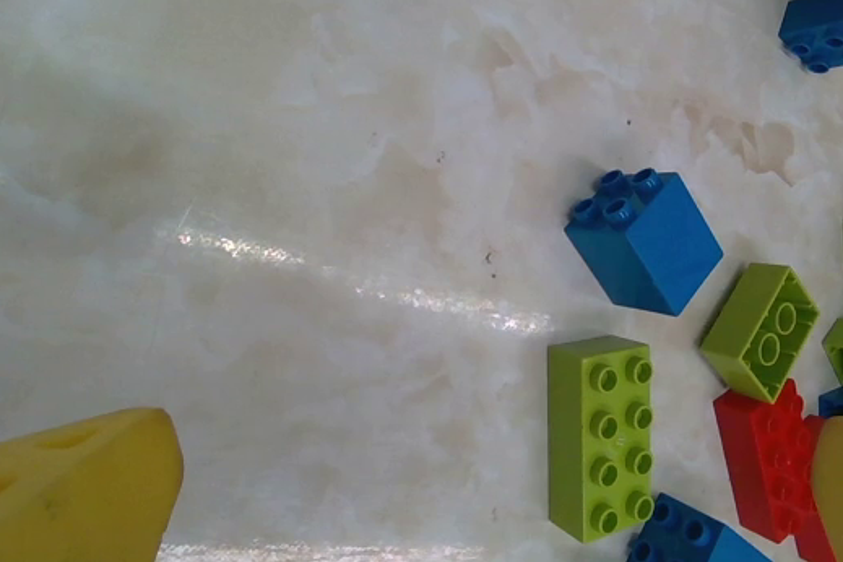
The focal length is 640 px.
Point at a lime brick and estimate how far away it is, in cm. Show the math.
Position in the image: (601, 415)
Opposite edges: (549, 439), (648, 439)
Span in pixels = 648 - 549 = 99 px
True span ≈ 3.5 cm
Distance = focal length × true span / span in pixels = 640 × 3.5 / 99 = 22.6 cm
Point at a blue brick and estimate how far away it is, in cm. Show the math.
Position in the image: (644, 239)
Opposite edges: (603, 175), (688, 302)
Span in pixels = √((688 - 603)² + (302 - 175)²) = 153 px
True span ≈ 5.4 cm
Distance = focal length × true span / span in pixels = 640 × 5.4 / 153 = 22.6 cm
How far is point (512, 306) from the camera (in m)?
0.218
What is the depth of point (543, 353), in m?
0.225
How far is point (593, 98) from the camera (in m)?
0.236
